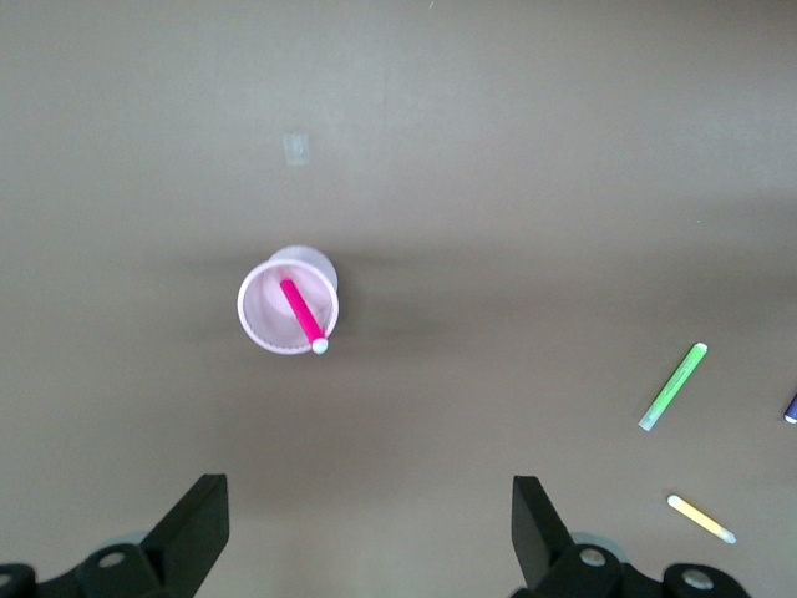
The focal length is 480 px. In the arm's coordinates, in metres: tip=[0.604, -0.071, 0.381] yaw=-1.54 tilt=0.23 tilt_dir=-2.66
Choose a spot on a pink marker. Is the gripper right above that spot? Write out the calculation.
Pink marker: pixel (314, 333)
Spot straight below the gripper: (356, 259)
Offset right in the picture ≈ -0.042 m
Offset up in the picture ≈ -0.046 m
Picture right, in the arm's axes = (cos(yaw), sin(yaw)) = (cos(-1.54), sin(-1.54)) = (0.031, -1.000)
Picture up, in the arm's axes = (-sin(yaw), cos(yaw)) = (1.000, 0.031)
Move = offset right · picture right + offset up · picture up = -0.042 · (0.031, -1.000) + (-0.046) · (1.000, 0.031) = (-0.047, 0.041) m
New position = tip + move = (0.604, -0.071) + (-0.047, 0.041) = (0.557, -0.030) m
Length of the move = √((-0.047)² + 0.041²) = 0.062 m
Lined up (within 0.02 m)? 0.062 ≥ 0.02, so no
